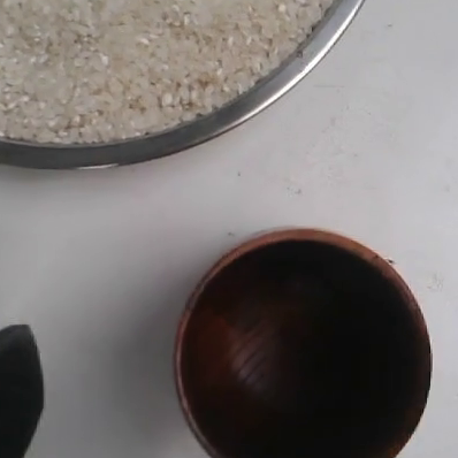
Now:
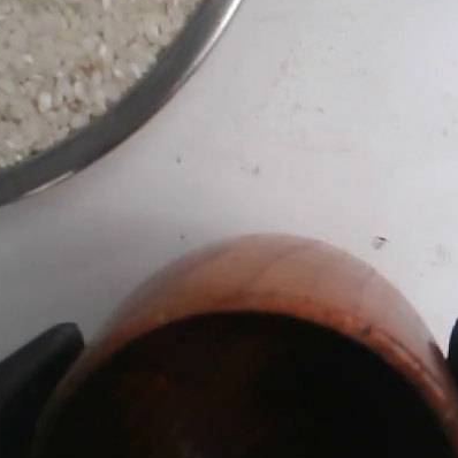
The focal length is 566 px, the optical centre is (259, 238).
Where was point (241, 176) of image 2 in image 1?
[286, 194]
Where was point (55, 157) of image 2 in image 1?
[166, 138]
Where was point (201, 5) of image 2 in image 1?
[293, 56]
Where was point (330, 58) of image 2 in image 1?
[368, 120]
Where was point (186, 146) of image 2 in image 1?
[248, 165]
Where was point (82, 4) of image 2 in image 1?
[212, 39]
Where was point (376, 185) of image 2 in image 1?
[390, 220]
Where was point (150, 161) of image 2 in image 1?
[218, 171]
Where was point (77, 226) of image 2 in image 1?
[149, 211]
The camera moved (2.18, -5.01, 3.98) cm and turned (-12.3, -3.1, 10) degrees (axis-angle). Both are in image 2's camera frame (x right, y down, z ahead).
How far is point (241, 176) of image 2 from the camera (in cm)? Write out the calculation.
Match in image 1: (286, 194)
Lens distortion: small
With the camera's turn undone = (286, 194) rotated by (12.3, 3.1, -10) degrees = (299, 61)
Parallax in y = 61 - 176 = -115 px
Pixels from centre = 61 - 238 = -177 px
Depth = (focal length * move down - pixels from centre * move ahead) / parallax = (566 * (-5.01) - (-177) * 3.98) / (-115) = (-2835.66 - (-704.46)) / (-115) = -2131.2 / (-115) = 18.5 cm
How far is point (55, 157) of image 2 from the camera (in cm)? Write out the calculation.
Match in image 1: (166, 138)
Lens distortion: small
With the camera's turn undone = (166, 138) rotated by (12.3, 3.1, -10) degrees = (165, 24)
Parallax in y = 24 - 157 = -133 px
Pixels from centre = 24 - 238 = -214 px
Depth = (focal length * move down - pixels from centre * move ahead) / parallax = (566 * (-5.01) - (-214) * 3.98) / (-133) = (-2835.66 - (-851.72)) / (-133) = -1983.94 / (-133) = 14.9 cm
